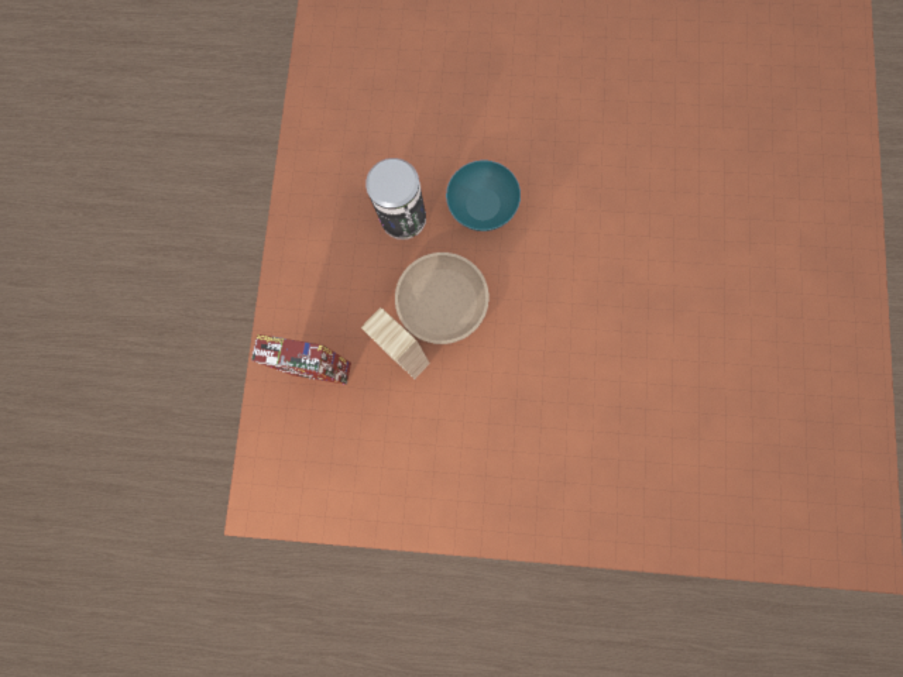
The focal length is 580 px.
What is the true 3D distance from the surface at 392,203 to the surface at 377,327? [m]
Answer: 0.18 m
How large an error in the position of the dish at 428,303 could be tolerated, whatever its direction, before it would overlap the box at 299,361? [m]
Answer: 0.09 m
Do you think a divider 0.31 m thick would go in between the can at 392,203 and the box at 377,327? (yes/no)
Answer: no
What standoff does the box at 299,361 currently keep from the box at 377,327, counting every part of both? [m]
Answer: 0.05 m
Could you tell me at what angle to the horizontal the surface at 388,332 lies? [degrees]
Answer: 0 degrees
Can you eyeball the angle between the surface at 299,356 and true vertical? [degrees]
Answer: 90 degrees
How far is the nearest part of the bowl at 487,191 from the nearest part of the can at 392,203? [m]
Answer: 0.03 m
